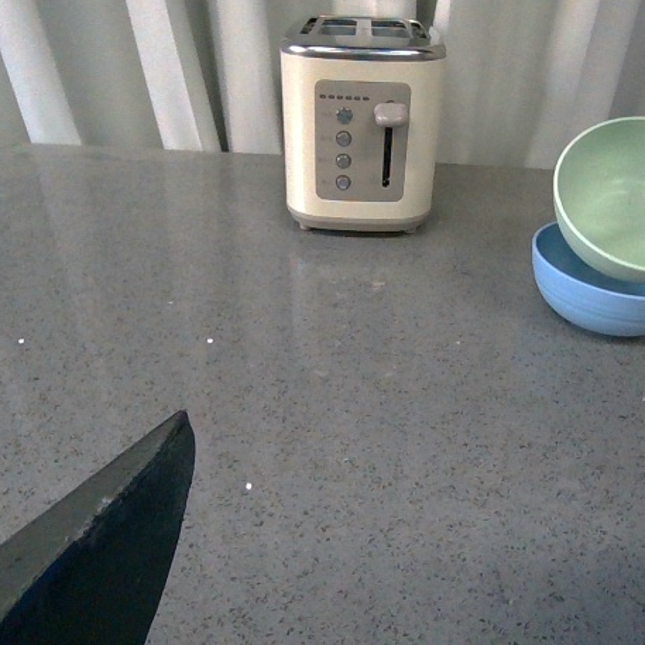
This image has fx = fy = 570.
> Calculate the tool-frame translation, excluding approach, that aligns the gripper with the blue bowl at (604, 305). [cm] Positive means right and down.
16.2, 12.9
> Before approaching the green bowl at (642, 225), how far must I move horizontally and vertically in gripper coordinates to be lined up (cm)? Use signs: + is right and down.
22.0, 10.1
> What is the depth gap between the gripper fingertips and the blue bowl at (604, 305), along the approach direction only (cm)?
27.9
